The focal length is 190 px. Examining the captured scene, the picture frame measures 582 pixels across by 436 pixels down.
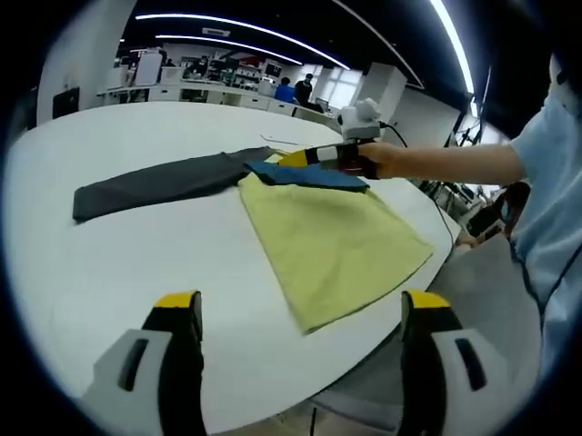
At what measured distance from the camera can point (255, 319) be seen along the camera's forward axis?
15.6cm

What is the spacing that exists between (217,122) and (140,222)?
0.544m

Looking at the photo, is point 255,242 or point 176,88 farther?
point 176,88

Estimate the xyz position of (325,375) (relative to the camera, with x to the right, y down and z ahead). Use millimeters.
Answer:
(23, 145, 126)

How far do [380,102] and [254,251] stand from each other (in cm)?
452.7

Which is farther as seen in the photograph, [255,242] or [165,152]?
[165,152]

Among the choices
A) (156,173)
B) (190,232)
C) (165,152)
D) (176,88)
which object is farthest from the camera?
(176,88)

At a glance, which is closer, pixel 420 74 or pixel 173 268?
pixel 173 268

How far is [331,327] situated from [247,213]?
7.49 inches

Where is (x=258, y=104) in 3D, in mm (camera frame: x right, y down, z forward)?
(-525, -1423, 2163)

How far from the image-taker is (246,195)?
298 millimetres

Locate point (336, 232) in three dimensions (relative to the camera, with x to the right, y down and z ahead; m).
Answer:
(0.060, 0.029, 0.303)

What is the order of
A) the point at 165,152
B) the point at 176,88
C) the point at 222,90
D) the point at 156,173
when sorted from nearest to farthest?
the point at 156,173
the point at 165,152
the point at 176,88
the point at 222,90

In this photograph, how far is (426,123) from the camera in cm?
366.1

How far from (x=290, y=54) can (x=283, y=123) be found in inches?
246.71

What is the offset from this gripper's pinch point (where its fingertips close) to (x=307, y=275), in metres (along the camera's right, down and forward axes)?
(0.013, 0.020, 0.091)

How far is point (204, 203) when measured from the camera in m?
0.256

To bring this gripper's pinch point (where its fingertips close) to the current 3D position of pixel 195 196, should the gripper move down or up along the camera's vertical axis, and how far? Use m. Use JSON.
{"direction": "up", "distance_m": 0.077}

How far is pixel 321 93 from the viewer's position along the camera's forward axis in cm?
531.0

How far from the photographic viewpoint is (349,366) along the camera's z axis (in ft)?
0.453

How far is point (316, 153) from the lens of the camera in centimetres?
27.4

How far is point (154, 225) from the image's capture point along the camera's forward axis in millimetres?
189

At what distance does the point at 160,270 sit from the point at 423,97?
18.698 feet

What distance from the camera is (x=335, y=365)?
0.449 ft

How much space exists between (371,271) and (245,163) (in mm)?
304

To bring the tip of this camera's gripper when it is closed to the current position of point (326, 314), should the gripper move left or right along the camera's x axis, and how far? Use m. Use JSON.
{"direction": "right", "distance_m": 0.030}

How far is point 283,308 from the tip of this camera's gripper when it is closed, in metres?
0.068
